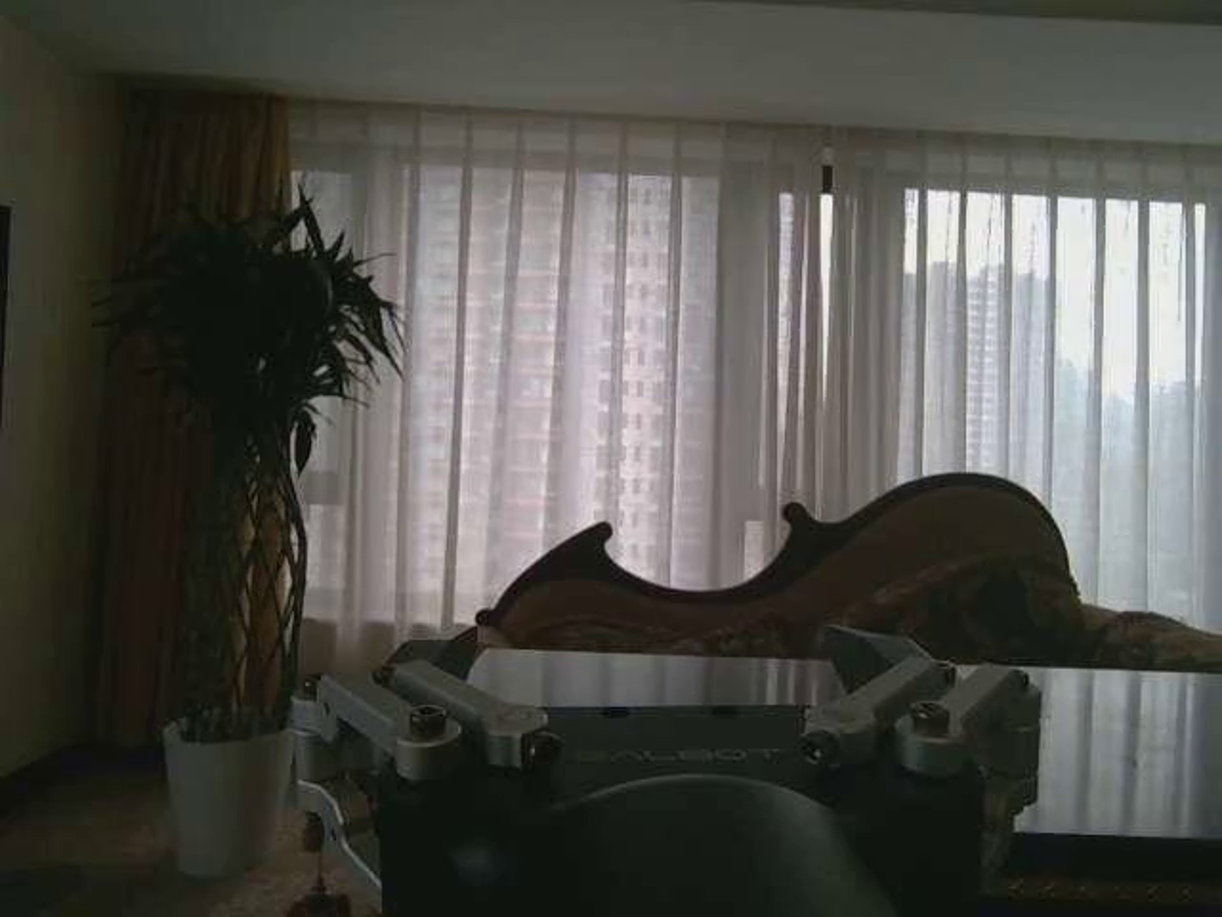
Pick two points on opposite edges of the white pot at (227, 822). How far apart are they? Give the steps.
True size ~ 33.5 cm
Opposite edges: (227, 742), (227, 874)
Size in the image = 874 - 742 = 132 px
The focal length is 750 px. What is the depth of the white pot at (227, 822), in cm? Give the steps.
Depth = focal length * true size / size in the image = 750 * 33.5 / 132 = 190.3 cm
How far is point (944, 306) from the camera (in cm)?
276.3
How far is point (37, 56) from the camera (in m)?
2.158
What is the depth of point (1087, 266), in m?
2.765
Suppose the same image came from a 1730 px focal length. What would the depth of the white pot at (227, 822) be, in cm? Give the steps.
Depth = focal length * true size / size in the image = 1730 * 33.5 / 132 = 439.1 cm
